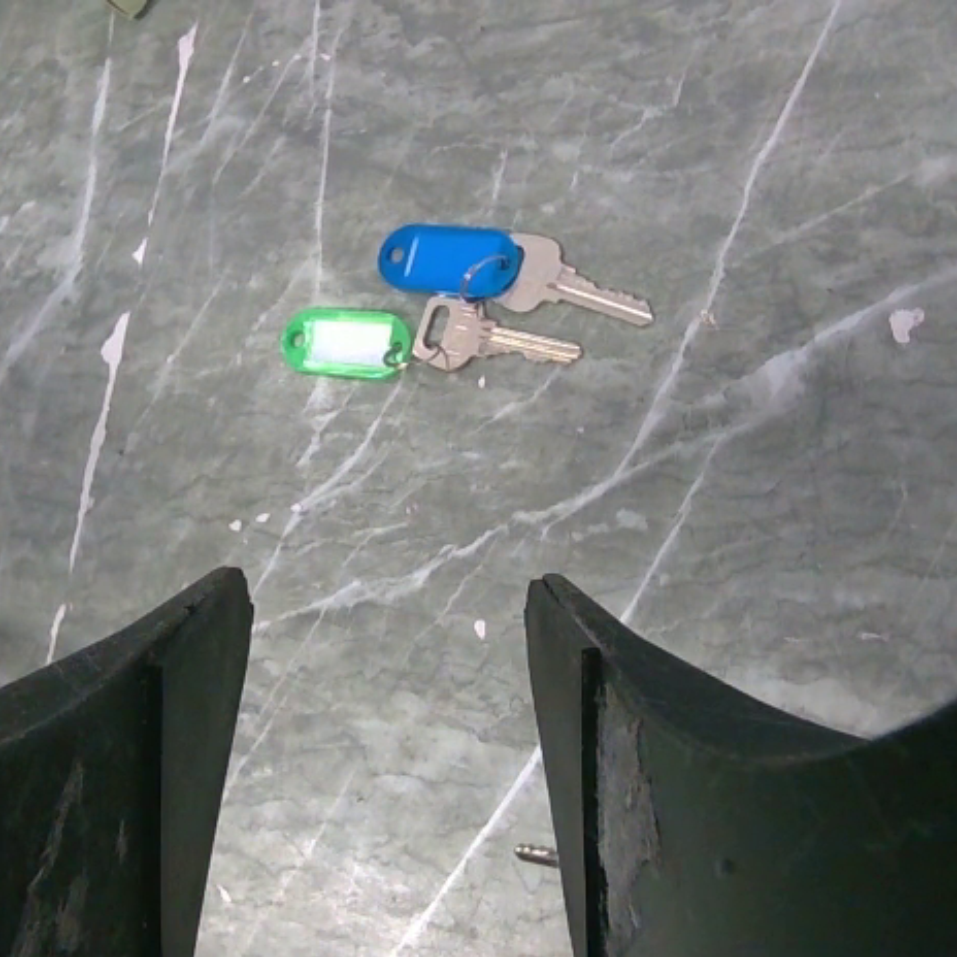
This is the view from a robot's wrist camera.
**If columns are counted from the image's right edge, is the green-tagged key at (326, 341)'s column number minus the blue-tagged key at (473, 262)'s positive or negative?
A: positive
B: negative**
A

**Moving from the green-tagged key at (326, 341) to the blue-tagged key at (473, 262), does the horizontal pixel coordinate increase?
A: yes
B: no**
A

